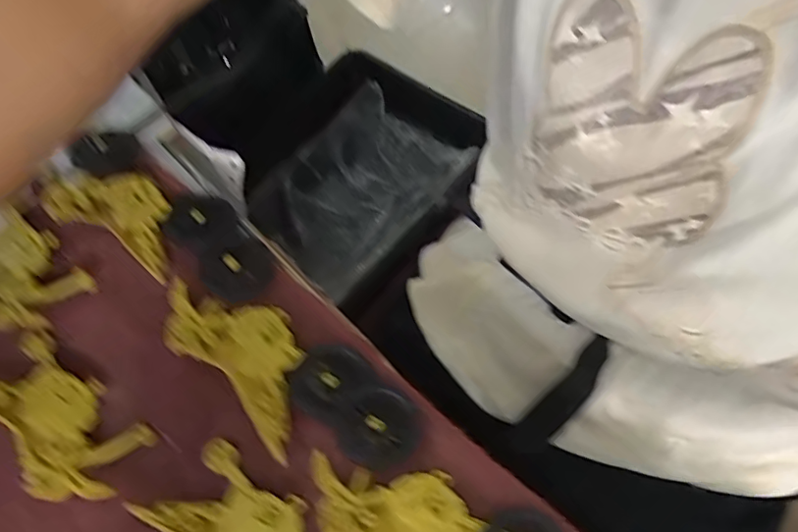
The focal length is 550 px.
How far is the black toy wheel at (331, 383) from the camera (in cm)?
26.4
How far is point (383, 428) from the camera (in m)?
0.246
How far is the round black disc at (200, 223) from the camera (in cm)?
30.5
